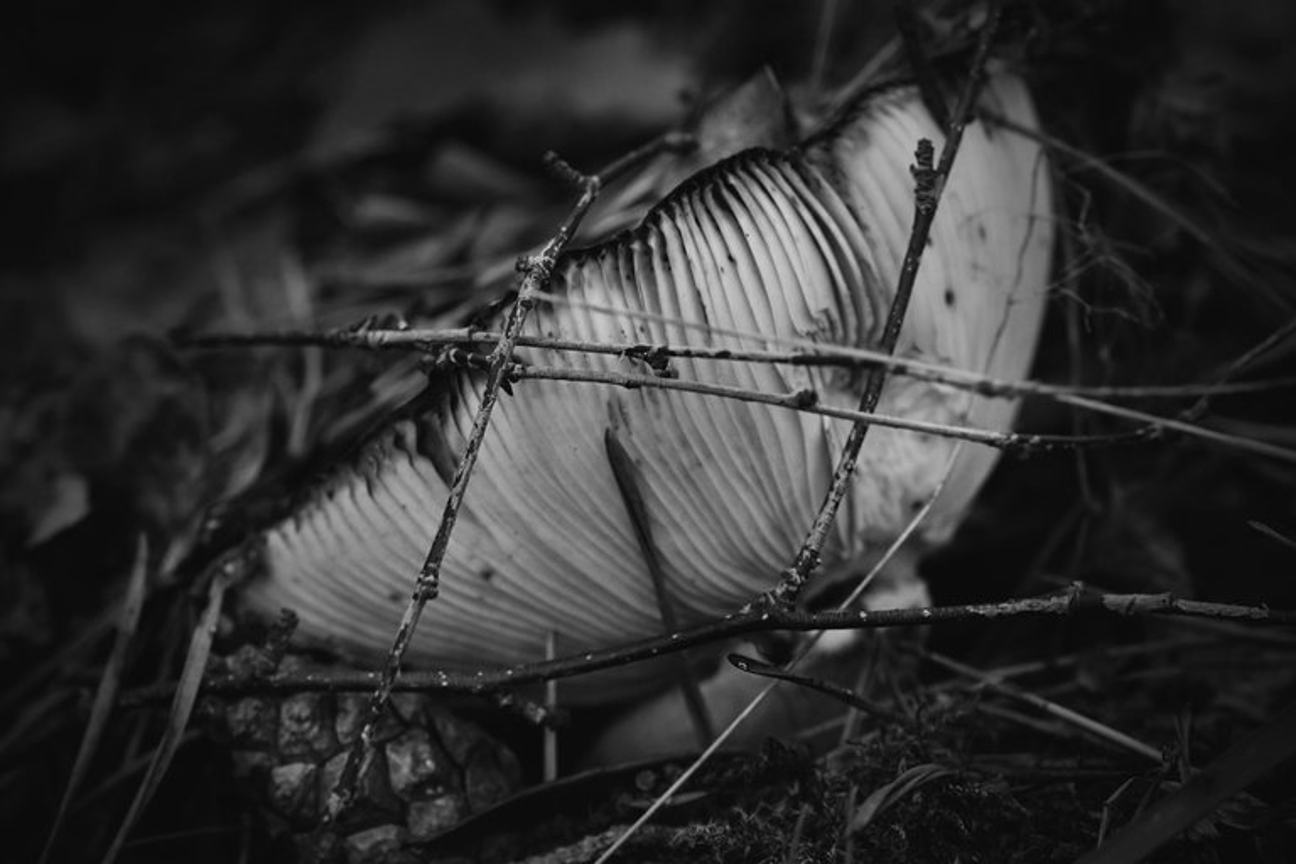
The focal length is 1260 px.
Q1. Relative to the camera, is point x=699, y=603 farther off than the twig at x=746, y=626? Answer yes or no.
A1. yes

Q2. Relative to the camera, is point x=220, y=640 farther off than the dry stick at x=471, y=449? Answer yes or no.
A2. yes

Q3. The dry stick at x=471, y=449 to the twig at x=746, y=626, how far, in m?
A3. 0.032 m

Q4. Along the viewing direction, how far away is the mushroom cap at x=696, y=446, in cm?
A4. 13.0 cm

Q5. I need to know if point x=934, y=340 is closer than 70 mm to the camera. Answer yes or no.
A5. no

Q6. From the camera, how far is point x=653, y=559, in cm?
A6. 13.6 cm

